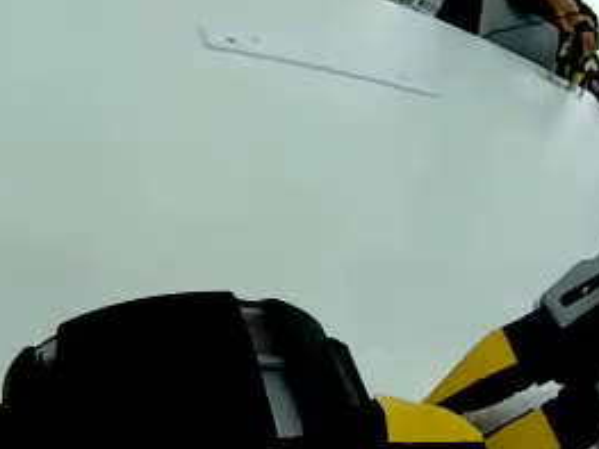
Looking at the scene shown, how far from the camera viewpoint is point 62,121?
261 millimetres

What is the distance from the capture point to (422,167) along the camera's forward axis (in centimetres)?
39.2

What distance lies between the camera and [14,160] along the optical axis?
21.8 cm

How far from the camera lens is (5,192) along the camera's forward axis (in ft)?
0.656

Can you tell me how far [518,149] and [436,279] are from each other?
35.1 cm

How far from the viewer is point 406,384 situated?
209 millimetres

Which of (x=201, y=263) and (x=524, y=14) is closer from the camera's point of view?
(x=201, y=263)

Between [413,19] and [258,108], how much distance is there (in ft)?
2.737

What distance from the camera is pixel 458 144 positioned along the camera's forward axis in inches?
18.67

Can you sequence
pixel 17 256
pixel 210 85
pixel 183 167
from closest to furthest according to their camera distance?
pixel 17 256 < pixel 183 167 < pixel 210 85

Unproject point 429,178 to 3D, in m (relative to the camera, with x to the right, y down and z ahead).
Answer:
(0.106, -0.035, 0.380)

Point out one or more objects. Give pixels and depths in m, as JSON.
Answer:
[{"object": "tape measure", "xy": [178, 441], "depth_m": 0.075}]

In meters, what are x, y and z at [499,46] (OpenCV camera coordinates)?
(0.643, -0.522, 1.336)

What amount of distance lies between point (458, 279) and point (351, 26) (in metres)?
0.556

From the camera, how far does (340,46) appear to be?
594 millimetres

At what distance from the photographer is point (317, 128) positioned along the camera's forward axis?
374 millimetres

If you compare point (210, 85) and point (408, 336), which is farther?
point (210, 85)

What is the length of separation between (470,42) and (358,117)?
2.942 feet
